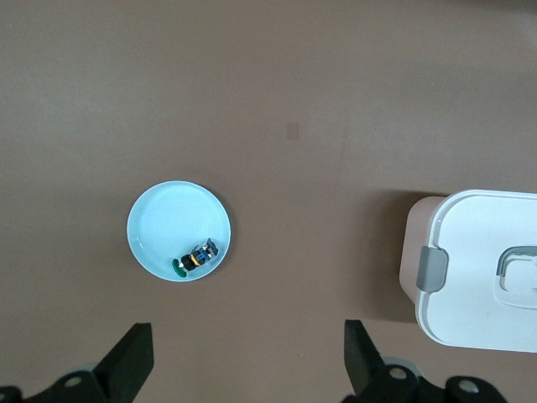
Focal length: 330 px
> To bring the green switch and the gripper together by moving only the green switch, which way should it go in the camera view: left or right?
right
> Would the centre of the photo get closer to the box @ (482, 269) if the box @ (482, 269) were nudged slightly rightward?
no
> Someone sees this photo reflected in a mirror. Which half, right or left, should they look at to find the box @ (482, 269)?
left
